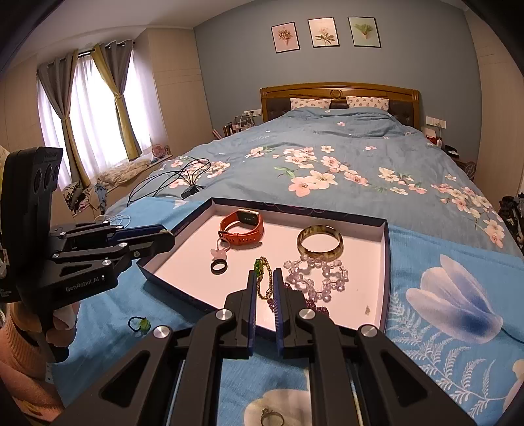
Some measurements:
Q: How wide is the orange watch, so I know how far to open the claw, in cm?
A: 6.9 cm.
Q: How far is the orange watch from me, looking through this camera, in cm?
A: 31.8 cm.
